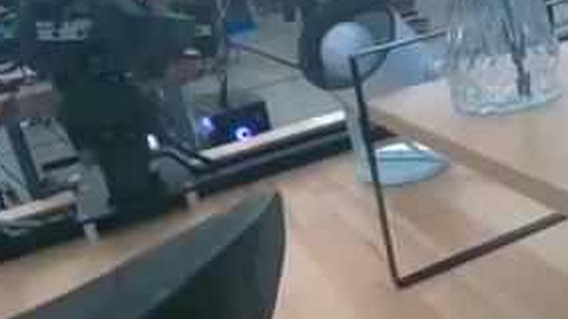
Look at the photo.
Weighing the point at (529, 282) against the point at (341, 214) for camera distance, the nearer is the point at (529, 282).
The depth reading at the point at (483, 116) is 0.351 m.
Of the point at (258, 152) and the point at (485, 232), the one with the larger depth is the point at (258, 152).
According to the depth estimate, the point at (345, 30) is 0.630 m from the camera.
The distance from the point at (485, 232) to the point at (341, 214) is 0.158 m.
